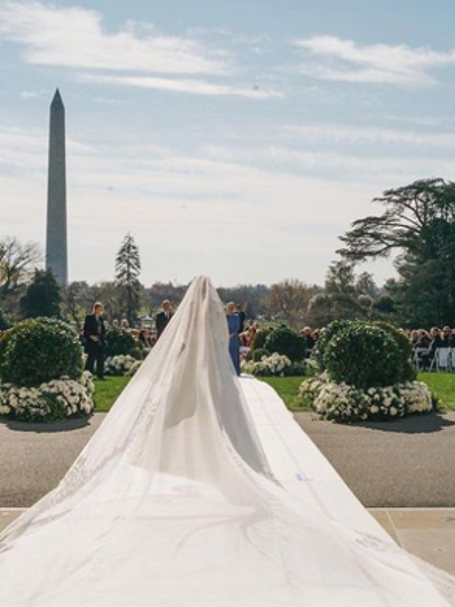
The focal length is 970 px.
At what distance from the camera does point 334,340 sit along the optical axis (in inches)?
669

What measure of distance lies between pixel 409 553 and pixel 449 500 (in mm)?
2750

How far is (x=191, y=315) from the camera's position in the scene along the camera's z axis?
30.1 feet

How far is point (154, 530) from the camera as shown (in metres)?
6.17

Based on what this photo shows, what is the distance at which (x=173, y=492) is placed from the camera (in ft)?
22.6

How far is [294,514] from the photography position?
6.59 m

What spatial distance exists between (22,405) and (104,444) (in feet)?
27.4

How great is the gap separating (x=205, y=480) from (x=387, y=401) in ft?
30.7

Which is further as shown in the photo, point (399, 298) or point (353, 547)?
point (399, 298)

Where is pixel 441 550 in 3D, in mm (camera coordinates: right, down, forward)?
(1773, 2043, 7991)

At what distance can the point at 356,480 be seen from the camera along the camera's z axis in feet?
36.1

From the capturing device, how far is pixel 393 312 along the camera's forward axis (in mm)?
50750

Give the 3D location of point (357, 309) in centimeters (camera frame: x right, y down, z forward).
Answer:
(685, 33, 5090)

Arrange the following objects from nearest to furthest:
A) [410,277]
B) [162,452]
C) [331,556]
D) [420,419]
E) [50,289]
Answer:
[331,556] → [162,452] → [420,419] → [410,277] → [50,289]

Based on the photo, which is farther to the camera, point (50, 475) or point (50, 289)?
point (50, 289)

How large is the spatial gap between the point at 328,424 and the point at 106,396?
5.45 m

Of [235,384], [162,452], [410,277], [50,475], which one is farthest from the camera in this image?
[410,277]

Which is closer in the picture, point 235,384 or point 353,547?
point 353,547

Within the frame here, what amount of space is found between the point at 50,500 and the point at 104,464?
53 centimetres

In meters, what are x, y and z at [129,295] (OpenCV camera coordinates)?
(-8.07, -0.64, 79.78)

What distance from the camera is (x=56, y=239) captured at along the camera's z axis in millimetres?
64367

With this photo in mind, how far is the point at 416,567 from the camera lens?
6655 millimetres

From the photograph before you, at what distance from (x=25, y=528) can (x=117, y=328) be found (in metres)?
19.9
